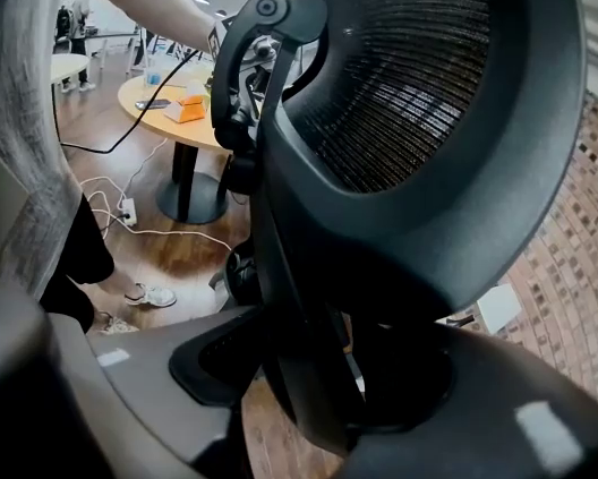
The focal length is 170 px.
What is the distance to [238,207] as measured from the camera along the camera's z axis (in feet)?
4.461

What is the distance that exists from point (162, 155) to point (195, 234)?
875 mm

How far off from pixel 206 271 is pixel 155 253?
0.323 metres

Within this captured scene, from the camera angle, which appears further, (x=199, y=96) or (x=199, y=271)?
(x=199, y=271)

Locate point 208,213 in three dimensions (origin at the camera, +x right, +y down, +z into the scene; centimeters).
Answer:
(-66.0, -18.3, 116.9)

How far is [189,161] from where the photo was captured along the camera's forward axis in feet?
2.396

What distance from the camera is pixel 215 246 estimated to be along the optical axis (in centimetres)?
108.4

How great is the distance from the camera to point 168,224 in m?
0.965

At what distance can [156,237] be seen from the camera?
0.889 m

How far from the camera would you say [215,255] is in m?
1.053

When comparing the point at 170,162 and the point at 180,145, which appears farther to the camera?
the point at 170,162

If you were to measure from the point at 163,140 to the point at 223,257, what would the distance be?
1340 millimetres

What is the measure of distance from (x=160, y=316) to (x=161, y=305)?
0.059m

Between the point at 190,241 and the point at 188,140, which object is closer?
the point at 188,140

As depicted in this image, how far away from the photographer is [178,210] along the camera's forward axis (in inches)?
39.24

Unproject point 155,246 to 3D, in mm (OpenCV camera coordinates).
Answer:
(-853, 54, 863)

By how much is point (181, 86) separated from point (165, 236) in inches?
33.45

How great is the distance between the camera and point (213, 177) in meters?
1.386

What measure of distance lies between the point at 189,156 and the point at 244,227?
0.664m

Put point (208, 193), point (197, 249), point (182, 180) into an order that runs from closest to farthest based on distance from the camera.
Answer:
point (182, 180) → point (197, 249) → point (208, 193)

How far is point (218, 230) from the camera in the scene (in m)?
1.153

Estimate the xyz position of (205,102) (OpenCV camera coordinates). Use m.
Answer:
(-0.384, -0.539, 0.519)

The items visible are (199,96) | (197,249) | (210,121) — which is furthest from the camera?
(197,249)
